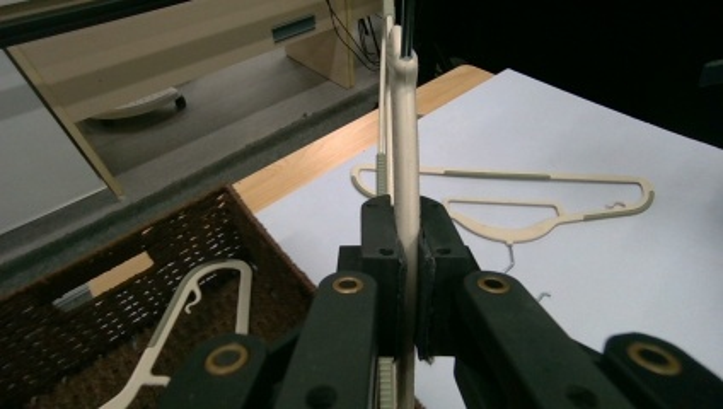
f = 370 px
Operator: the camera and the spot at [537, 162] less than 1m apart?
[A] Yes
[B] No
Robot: [A] Yes
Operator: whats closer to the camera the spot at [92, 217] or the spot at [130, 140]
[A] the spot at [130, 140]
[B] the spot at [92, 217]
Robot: [B] the spot at [92, 217]
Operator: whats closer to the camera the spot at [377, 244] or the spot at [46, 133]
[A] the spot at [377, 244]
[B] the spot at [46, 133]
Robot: [A] the spot at [377, 244]
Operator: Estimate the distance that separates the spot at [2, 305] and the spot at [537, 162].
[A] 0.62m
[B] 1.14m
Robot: [A] 0.62m
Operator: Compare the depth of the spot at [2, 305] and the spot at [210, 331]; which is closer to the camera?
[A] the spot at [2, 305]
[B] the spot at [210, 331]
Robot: [A] the spot at [2, 305]
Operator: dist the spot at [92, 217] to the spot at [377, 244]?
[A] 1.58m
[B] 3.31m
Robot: [A] 1.58m
